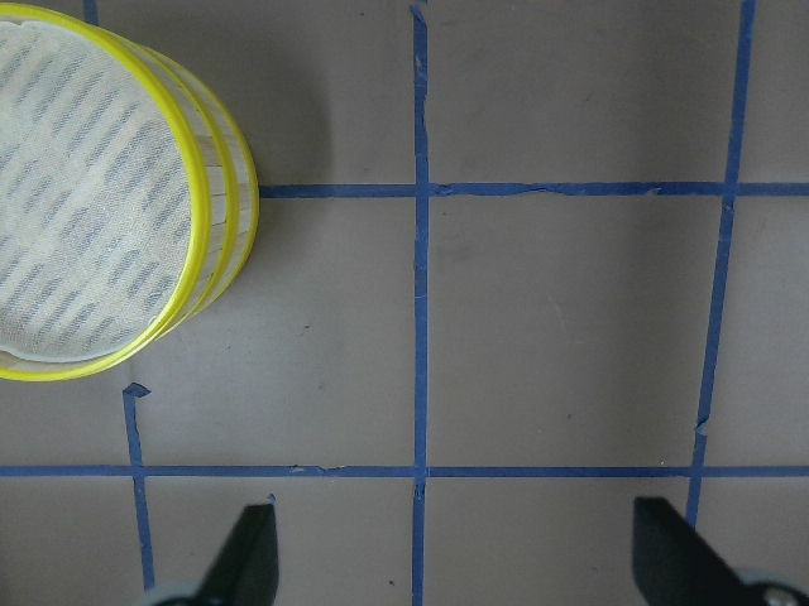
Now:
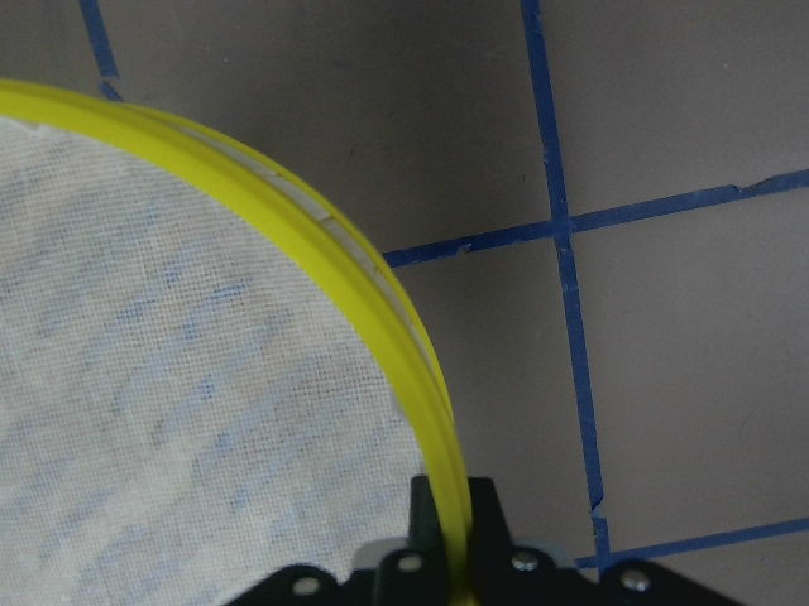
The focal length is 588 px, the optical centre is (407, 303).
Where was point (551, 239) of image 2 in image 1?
[720, 197]
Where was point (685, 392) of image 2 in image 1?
[791, 341]
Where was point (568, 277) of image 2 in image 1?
[725, 229]
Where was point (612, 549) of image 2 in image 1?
[704, 464]
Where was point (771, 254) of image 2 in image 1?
out of view
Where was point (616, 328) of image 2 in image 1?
[751, 279]
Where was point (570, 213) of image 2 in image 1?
[739, 180]
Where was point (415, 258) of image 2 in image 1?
[613, 191]
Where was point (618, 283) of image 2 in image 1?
[761, 242]
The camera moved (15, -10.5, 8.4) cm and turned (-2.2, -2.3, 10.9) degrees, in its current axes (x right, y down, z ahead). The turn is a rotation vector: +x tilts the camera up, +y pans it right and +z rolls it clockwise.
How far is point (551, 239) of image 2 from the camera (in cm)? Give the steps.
Same point in image 1: (720, 197)
Lens distortion: small
With the camera's turn undone = (720, 197) rotated by (2.2, 2.3, -10.9) degrees = (725, 109)
Disparity in x = 725 - 551 = 174 px
Pixels from centre = 725 - 407 = 318 px
Depth = (focal length * move right - pixels from centre * move ahead) / disparity = (588 * 15 - 318 * 8.4) / 174 = (8820 - 2671.2) / 174 = 6148.8 / 174 = 35.3 cm
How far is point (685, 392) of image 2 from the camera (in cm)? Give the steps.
Same point in image 1: (791, 341)
Lens distortion: small
With the camera's turn undone = (791, 341) rotated by (2.2, 2.3, -10.9) degrees = (824, 242)
Disparity in y = 242 - 392 = -150 px
Pixels from centre = 242 - 303 = -61 px
Depth = (focal length * move down - pixels from centre * move ahead) / disparity = (588 * (-10.5) - (-61) * 8.4) / (-150) = (-6174 - (-512.4)) / (-150) = -5661.6 / (-150) = 37.7 cm
